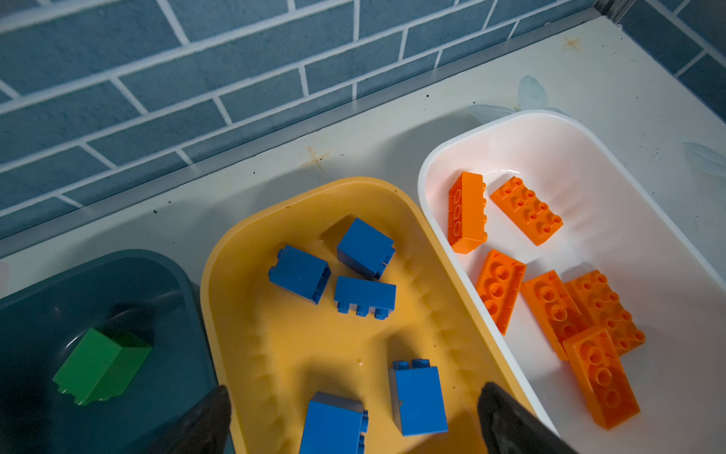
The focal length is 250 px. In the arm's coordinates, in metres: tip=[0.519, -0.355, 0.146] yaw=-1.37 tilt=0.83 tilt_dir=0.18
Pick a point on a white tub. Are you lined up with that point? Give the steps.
White tub: at (569, 156)
Spot straight below the gripper: (348, 369)
Offset right in the picture: about 0.194 m
Offset up in the picture: about 0.160 m
Picture right, in the arm's axes = (cos(yaw), sin(yaw)) = (cos(-1.37), sin(-1.37)) = (0.199, -0.980)
Picture up, in the arm's axes = (-sin(yaw), cos(yaw)) = (0.980, 0.199)
Move = offset right * picture right + offset up * picture up = 0.194 * (0.199, -0.980) + 0.160 * (0.980, 0.199) = (0.195, -0.158) m
New position = tip + move = (0.519, -0.355) + (0.195, -0.158) = (0.714, -0.513) m
Length of the move = sqrt(0.195^2 + (-0.158)^2) = 0.251 m
Lined up (within 0.02 m)? 0.251 >= 0.02, so no
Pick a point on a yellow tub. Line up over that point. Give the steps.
Yellow tub: at (298, 353)
Spot straight below the gripper: (348, 369)
Offset right in the picture: about -0.041 m
Offset up in the picture: about 0.012 m
Picture right, in the arm's axes = (cos(yaw), sin(yaw)) = (cos(-1.37), sin(-1.37)) = (0.199, -0.980)
Picture up, in the arm's axes = (-sin(yaw), cos(yaw)) = (0.980, 0.199)
Move = offset right * picture right + offset up * picture up = -0.041 * (0.199, -0.980) + 0.012 * (0.980, 0.199) = (0.004, 0.043) m
New position = tip + move = (0.519, -0.355) + (0.004, 0.043) = (0.523, -0.312) m
Length of the move = sqrt(0.004^2 + 0.043^2) = 0.043 m
Lined up before the move (within 0.02 m)? 0.043 >= 0.02, so no
